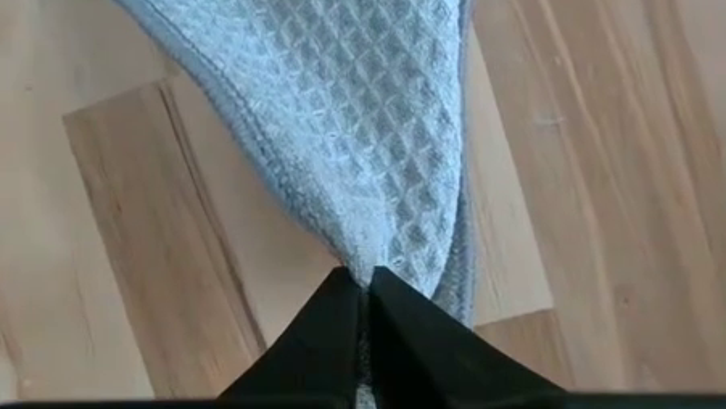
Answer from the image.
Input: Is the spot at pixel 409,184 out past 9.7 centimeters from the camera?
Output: Yes.
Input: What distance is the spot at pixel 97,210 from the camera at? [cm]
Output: Approx. 16.3 centimeters.
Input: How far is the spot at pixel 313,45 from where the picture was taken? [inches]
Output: Approx. 5.6 inches.
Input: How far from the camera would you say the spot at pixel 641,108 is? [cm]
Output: Approx. 15.1 centimeters.
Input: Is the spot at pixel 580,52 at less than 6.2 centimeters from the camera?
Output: No.
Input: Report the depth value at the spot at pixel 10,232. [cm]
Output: Approx. 16.6 centimeters.
